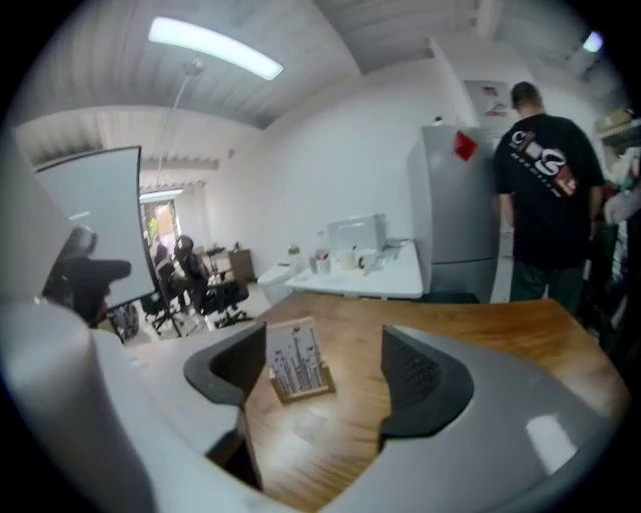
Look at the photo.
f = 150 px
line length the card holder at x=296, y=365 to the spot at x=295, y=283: 53.9 cm
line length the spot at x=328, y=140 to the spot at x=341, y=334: 201.3 cm
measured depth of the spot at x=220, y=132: 196.5 cm
